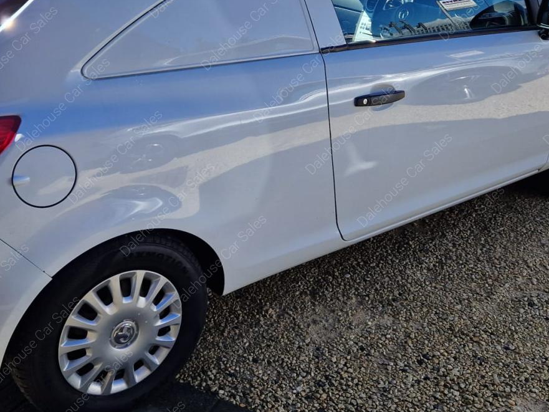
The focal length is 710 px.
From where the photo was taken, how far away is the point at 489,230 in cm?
402

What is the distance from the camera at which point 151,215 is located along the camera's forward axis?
7.97 feet

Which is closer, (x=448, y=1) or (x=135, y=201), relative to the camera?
(x=135, y=201)

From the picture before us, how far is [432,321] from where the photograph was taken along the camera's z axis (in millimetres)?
3278

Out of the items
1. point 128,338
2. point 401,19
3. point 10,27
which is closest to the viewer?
point 10,27

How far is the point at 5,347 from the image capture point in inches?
92.2

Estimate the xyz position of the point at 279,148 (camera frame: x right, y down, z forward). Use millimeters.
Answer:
(18, -218, 2686)

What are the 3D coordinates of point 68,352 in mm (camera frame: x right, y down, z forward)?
(-726, 513, 2537)

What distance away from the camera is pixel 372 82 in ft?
9.43

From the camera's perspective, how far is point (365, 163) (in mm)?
2983

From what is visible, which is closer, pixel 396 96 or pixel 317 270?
pixel 396 96

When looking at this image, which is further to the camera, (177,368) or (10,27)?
(177,368)

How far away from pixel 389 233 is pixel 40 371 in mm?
2136

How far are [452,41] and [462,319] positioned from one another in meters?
1.25

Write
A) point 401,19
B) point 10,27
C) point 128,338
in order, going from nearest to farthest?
point 10,27 < point 128,338 < point 401,19

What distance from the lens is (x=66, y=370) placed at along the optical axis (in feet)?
8.29

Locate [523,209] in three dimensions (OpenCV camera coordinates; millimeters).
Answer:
(1440, 14, 4238)

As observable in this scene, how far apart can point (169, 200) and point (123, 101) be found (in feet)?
1.24

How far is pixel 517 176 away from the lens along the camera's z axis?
12.4ft

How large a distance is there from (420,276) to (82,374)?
1.74 meters

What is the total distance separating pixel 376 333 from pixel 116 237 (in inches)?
52.1

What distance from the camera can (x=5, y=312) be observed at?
2.27 meters

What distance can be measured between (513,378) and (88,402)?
5.40 feet
